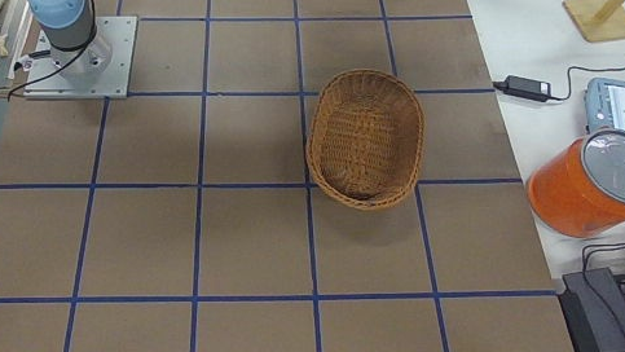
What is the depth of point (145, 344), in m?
0.91
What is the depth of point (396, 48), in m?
1.25
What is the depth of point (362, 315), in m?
0.93
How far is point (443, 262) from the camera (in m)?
0.97
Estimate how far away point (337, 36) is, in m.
1.27
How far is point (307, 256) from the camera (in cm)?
98.2
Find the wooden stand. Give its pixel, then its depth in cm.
(604, 17), 136.4 cm
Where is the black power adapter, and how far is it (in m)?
(516, 87), 1.253 m
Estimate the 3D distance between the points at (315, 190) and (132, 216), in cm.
40.1
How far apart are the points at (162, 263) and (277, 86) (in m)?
0.50
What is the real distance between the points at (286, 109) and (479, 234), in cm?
49.9
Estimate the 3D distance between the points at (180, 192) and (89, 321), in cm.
30.7
